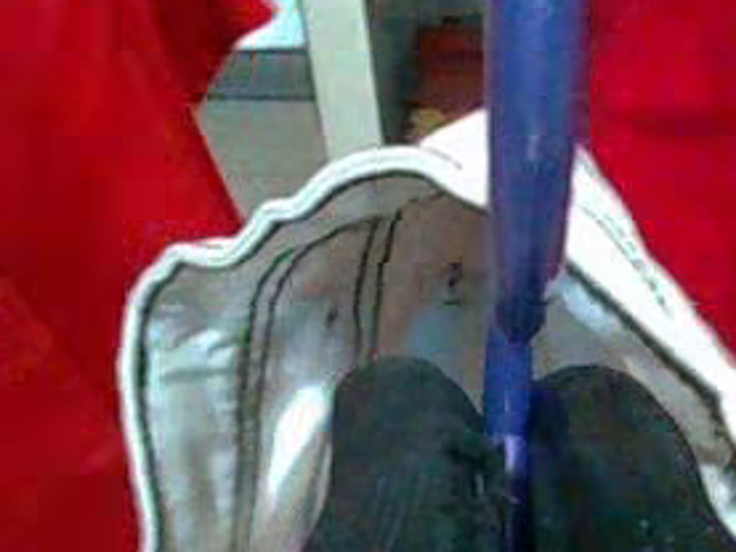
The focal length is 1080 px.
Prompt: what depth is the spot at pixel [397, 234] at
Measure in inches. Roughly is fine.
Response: 5

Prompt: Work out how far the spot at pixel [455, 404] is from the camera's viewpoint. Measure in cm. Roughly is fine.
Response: 9

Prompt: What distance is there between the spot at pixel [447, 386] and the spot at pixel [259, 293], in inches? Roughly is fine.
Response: 2

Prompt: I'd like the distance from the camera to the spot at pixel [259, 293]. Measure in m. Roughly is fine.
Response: 0.13

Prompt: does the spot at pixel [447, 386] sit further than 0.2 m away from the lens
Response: No.

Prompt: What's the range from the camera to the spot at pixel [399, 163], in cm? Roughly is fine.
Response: 12

